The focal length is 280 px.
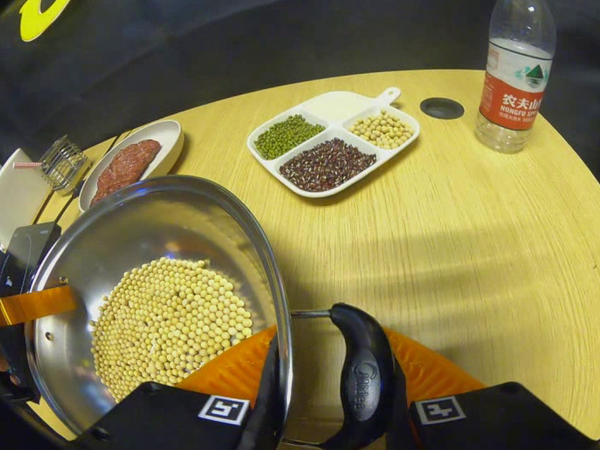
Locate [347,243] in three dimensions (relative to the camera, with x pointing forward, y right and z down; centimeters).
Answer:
(21.1, 3.6, 1.6)

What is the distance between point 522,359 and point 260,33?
57.5 cm

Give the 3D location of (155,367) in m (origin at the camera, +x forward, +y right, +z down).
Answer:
(0.178, -0.124, 0.133)

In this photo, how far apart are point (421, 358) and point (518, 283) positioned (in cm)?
11.2

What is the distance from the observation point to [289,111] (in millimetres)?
331

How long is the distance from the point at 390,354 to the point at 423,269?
0.099 metres

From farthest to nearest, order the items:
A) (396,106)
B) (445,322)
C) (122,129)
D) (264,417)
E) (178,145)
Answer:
(122,129)
(178,145)
(396,106)
(445,322)
(264,417)

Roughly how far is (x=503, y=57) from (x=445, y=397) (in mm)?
269

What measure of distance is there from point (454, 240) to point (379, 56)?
1.282 feet

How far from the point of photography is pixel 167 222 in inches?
8.84

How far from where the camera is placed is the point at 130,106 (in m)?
0.493

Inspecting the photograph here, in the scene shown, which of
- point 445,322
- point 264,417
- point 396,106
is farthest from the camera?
point 396,106

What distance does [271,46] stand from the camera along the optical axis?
384mm

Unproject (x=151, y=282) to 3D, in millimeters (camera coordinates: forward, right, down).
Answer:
(235, -145, 63)

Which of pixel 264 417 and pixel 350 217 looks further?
pixel 350 217

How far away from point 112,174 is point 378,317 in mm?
430

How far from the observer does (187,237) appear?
22.7 centimetres

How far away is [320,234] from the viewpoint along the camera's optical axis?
22.3cm

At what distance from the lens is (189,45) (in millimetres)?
381

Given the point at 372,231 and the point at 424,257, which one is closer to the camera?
the point at 424,257

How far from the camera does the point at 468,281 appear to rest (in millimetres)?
161

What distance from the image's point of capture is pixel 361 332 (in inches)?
4.15

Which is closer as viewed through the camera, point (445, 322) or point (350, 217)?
point (445, 322)
